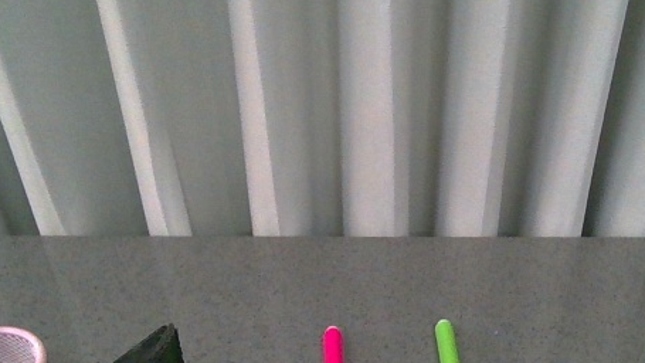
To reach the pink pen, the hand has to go left.
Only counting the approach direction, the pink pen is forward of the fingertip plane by 10.6 inches.
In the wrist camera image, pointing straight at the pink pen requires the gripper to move down.
